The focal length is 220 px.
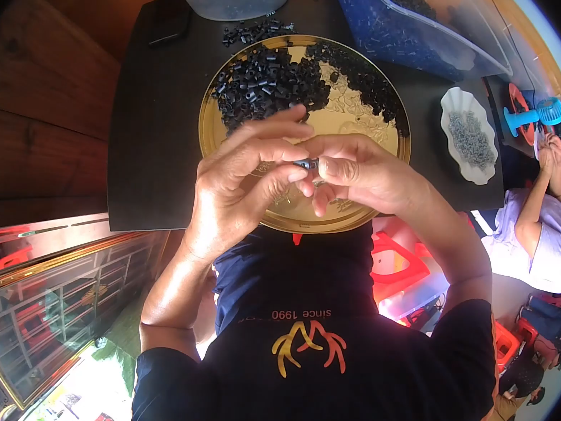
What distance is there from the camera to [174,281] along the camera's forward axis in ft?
0.750

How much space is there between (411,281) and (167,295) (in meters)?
0.683

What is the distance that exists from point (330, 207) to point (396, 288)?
49.8cm

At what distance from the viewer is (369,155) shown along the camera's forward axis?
193mm

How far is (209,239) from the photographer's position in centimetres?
18.7

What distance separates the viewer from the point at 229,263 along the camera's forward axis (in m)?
0.461

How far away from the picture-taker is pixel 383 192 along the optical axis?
0.616 feet

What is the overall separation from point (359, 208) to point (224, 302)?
0.303 m

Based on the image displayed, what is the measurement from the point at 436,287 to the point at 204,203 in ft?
2.393

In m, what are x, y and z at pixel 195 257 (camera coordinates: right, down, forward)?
(-0.084, 0.046, 0.204)

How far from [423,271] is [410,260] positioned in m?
0.086

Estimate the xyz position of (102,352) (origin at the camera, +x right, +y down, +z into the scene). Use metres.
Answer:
(-0.710, 0.567, 0.520)

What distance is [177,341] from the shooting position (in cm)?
24.4

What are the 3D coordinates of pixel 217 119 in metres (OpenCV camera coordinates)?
(-0.084, -0.123, 0.270)

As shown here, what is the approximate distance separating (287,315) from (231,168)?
0.219m

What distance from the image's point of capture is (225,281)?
1.464 ft

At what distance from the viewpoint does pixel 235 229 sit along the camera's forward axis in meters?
0.181

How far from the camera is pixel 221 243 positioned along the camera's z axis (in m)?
0.189
